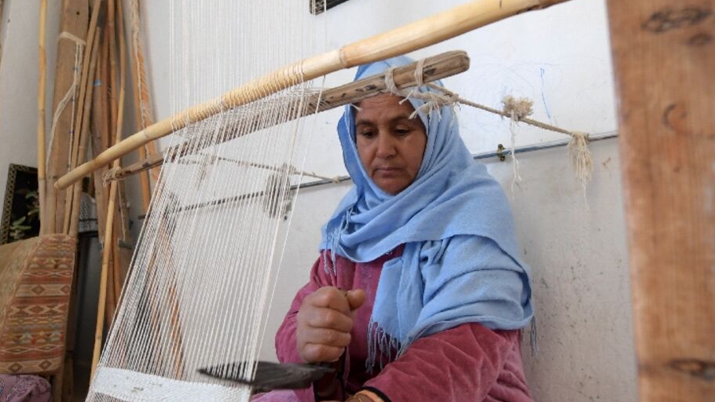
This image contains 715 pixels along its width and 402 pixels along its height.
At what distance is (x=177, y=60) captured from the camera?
2.92 meters

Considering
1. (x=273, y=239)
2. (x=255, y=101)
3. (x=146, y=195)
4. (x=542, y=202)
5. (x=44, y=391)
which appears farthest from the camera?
(x=146, y=195)

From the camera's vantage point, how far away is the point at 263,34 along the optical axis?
2210 millimetres

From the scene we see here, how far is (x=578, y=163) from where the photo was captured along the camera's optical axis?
1.47 meters

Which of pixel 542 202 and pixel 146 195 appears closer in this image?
pixel 542 202

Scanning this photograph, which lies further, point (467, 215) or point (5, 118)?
point (5, 118)

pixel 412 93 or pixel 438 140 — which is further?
pixel 438 140

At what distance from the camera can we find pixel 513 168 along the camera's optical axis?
1688 mm

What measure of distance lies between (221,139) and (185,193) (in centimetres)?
16

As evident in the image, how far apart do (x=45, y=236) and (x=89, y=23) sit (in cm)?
162

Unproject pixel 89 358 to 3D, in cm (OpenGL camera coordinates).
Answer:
(-147, -87, -306)

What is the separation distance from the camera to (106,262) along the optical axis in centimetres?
251

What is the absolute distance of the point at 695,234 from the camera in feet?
1.07

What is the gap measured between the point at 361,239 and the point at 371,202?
11 cm

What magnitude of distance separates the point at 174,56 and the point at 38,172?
41.8 inches

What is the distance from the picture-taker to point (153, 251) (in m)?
1.17

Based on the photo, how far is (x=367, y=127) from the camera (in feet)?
4.19

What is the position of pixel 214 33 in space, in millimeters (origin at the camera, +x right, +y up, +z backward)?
(-592, 697, -2312)

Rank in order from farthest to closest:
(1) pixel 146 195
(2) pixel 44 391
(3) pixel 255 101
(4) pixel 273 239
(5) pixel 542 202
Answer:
(1) pixel 146 195
(2) pixel 44 391
(5) pixel 542 202
(3) pixel 255 101
(4) pixel 273 239

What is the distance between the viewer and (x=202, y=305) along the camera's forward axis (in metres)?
1.03

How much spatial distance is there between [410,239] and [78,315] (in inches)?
104

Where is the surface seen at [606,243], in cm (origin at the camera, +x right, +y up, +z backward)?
(69, -12, -145)

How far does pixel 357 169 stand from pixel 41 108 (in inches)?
98.4
